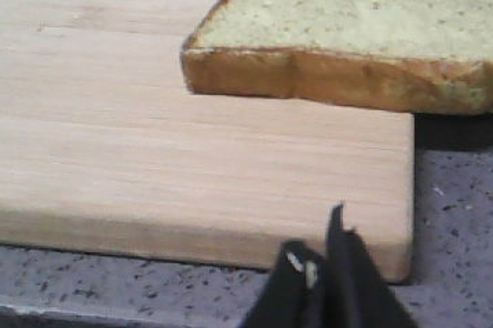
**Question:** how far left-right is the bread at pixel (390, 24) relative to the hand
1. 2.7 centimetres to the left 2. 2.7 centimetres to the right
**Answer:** 2. 2.7 centimetres to the right

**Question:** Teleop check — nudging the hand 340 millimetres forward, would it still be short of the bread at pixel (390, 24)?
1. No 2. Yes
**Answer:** 1. No

